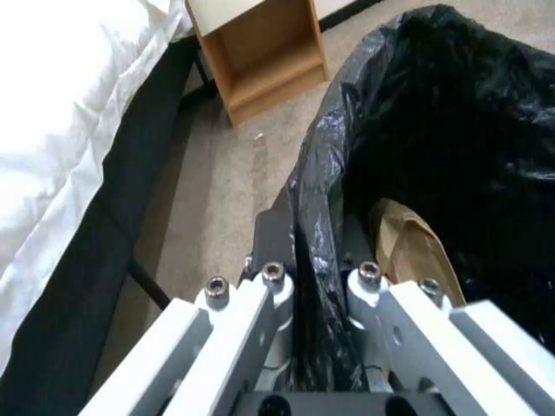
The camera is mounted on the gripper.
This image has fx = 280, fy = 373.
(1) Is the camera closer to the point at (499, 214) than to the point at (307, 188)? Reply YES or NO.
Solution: NO
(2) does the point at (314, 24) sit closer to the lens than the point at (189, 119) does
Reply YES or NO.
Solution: YES
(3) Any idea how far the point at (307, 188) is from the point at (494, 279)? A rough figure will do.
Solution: 19 centimetres
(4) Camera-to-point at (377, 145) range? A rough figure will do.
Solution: 18 centimetres
